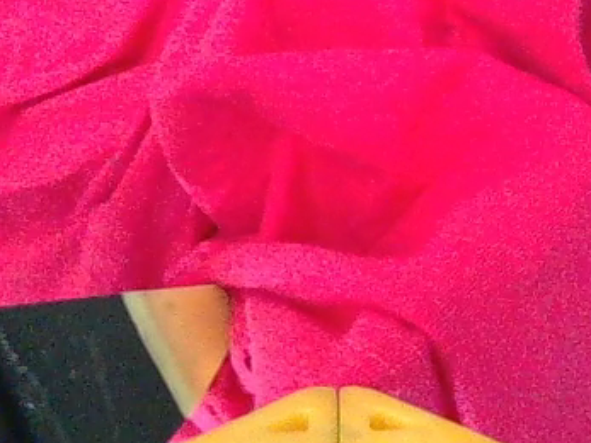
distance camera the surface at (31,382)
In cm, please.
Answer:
16.1 centimeters
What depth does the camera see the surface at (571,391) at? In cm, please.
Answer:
15.8 centimeters
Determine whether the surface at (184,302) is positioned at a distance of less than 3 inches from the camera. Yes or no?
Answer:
no
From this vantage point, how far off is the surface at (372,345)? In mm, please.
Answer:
151 millimeters
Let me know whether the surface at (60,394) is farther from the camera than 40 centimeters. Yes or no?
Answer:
no
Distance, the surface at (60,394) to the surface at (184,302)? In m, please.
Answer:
0.038 meters
